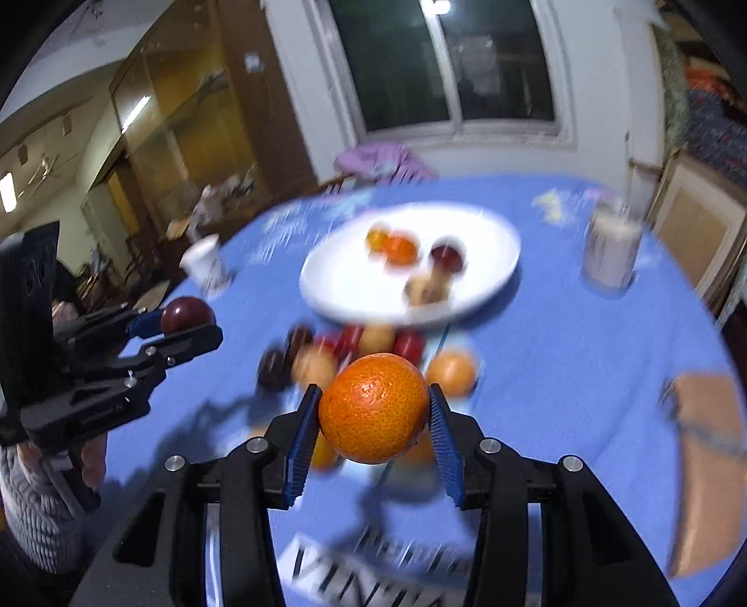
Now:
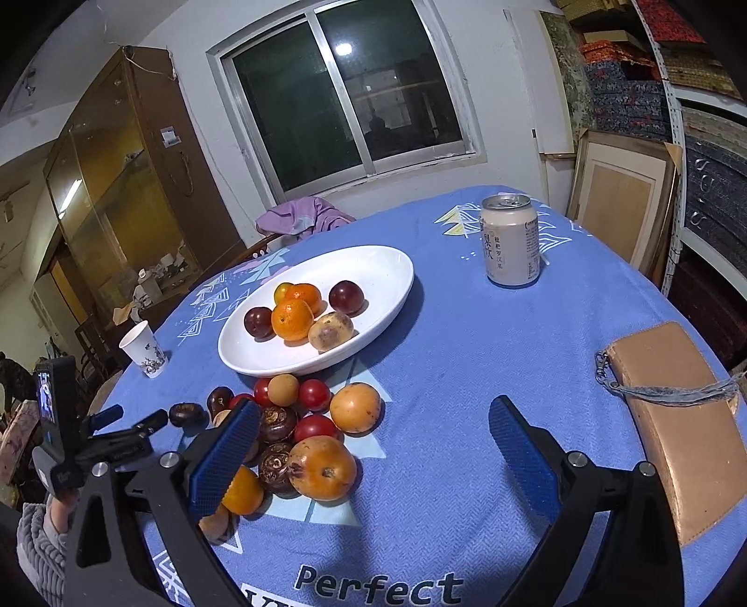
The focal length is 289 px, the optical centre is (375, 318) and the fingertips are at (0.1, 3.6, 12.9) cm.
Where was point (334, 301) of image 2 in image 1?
[436, 257]
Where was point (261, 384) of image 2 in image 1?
[351, 330]
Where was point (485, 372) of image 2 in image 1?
[572, 368]
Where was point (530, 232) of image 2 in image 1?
[634, 244]
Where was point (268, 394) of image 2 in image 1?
[360, 343]
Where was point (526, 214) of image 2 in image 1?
[633, 225]
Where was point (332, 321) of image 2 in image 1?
[432, 279]
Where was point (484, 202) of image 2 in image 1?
[598, 203]
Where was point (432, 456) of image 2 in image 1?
[516, 436]
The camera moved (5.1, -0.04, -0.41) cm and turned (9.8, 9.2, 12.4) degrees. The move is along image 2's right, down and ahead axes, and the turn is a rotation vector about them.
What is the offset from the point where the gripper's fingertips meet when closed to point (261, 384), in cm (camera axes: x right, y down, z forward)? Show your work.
Same point in image 1: (351, 330)
Lens distortion: too large to triangulate
Estimated depth ≈ 24.7 cm
Right of the camera ≈ -10.6 cm
Down from the camera ≈ 6.0 cm
From the fingertips = (right, down, depth) - fingertips = (-10.6, 6.0, 24.7) - (0.1, 3.6, 12.9) = (-10.7, 2.4, 11.8) cm
Would closing now pinch that exact spot? no
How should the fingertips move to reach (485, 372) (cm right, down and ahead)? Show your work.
Same point in image 1: (572, 368)
Lens distortion: too large to triangulate
Estimated depth ≈ 21.4 cm
Right of the camera ≈ 8.7 cm
Down from the camera ≈ 4.3 cm
From the fingertips = (right, down, depth) - fingertips = (8.7, 4.3, 21.4) - (0.1, 3.6, 12.9) = (8.6, 0.7, 8.5) cm
Would closing now pinch that exact spot? no
